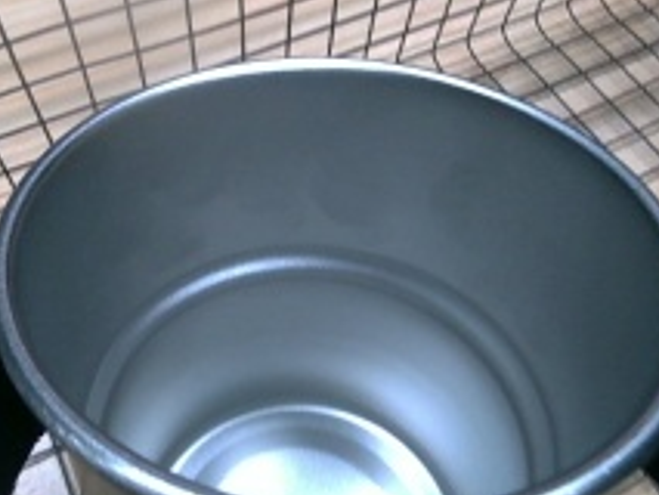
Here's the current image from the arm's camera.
Operator: the depth at the point at column 484, row 298?
Robot: 10.5 centimeters
Operator: Can you tell me whether the point at column 570, row 344 or the steel cup at column 344, row 326 is closer to the camera?
Robot: The point at column 570, row 344
Operator: Is the point at column 623, row 493 nearer the camera than the point at column 564, row 100, or is it the reverse?
Robot: The point at column 623, row 493
Operator: Could you estimate how far the point at column 490, row 20 is from the camera?
Robot: 22.8 centimeters
Operator: What depth does the camera see the point at column 567, row 88 at?
Robot: 21.6 centimeters
Operator: What is the depth value of the point at column 218, row 125?
Robot: 9.3 centimeters
